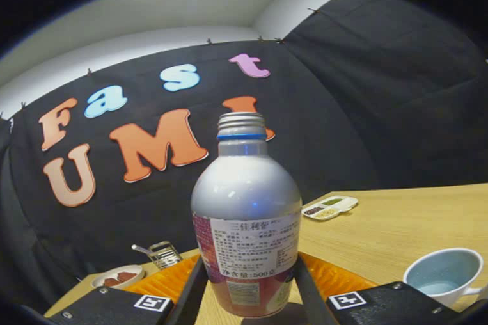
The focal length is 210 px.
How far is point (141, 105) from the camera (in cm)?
70.4
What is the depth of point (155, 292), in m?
0.089
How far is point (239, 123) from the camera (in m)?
0.109
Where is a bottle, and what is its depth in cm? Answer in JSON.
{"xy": [245, 191], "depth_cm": 10.1}
